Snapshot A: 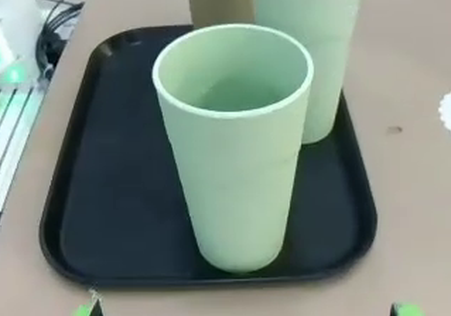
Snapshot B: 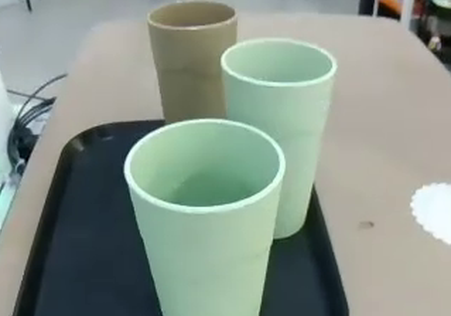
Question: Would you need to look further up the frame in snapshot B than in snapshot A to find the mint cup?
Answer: no

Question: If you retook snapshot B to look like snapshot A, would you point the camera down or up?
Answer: down

